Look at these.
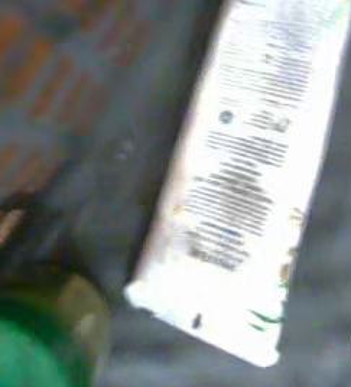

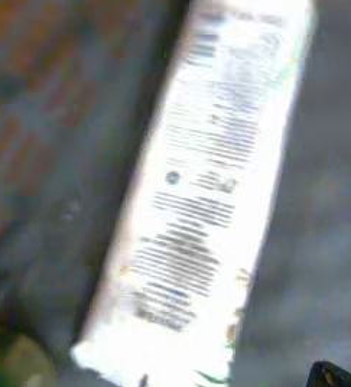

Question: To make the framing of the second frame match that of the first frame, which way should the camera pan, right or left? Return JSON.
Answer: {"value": "left"}

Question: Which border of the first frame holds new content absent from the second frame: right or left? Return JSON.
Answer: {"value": "left"}

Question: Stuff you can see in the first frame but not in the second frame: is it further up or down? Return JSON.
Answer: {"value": "down"}

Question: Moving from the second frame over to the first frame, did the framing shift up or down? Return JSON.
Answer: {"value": "down"}

